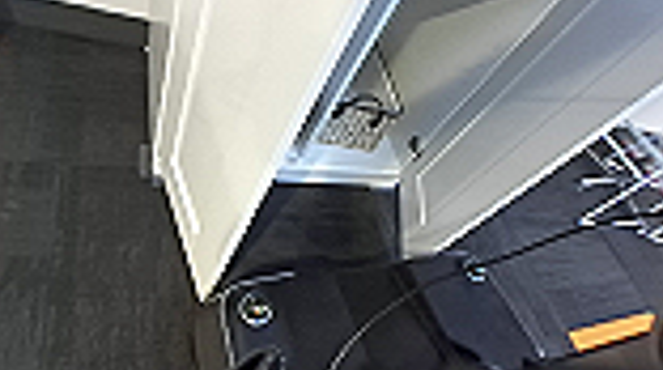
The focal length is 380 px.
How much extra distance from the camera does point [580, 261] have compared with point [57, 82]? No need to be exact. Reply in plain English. It's 58 centimeters farther away.
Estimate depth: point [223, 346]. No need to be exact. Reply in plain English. Point [223, 346] sits about 59 centimeters away.
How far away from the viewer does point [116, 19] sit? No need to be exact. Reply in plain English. Roughly 115 centimeters.
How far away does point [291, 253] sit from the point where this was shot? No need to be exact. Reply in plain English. About 104 centimeters.
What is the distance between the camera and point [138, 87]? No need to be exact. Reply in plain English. That's 115 centimeters.
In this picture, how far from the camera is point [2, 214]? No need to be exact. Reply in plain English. 78 centimeters or so.
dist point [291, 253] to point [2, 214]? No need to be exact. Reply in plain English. 64 centimeters or so.
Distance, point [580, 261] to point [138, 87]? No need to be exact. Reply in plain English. 181 centimeters or so.
